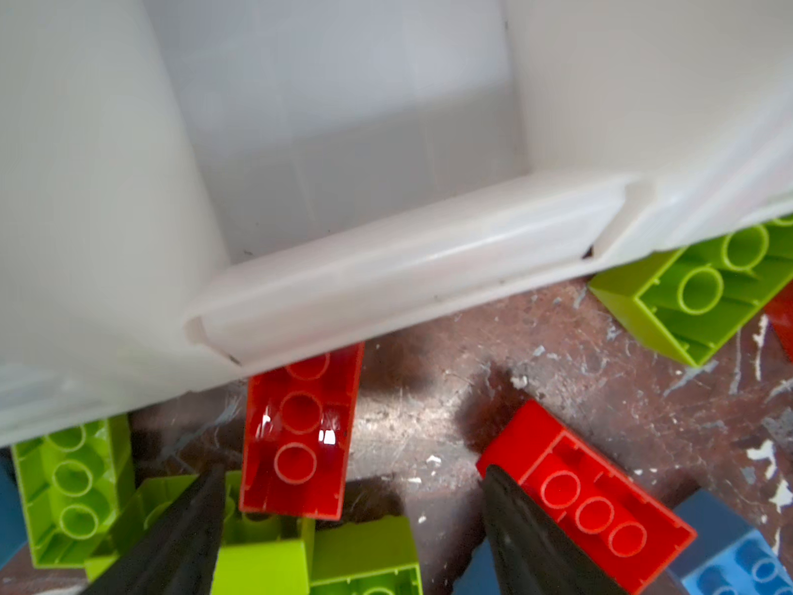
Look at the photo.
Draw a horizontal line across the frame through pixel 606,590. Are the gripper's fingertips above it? Yes.
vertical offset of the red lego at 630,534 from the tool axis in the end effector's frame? Down 3.1 cm.
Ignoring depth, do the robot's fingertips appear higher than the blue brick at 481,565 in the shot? Yes.
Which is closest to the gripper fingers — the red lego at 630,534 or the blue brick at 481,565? The blue brick.
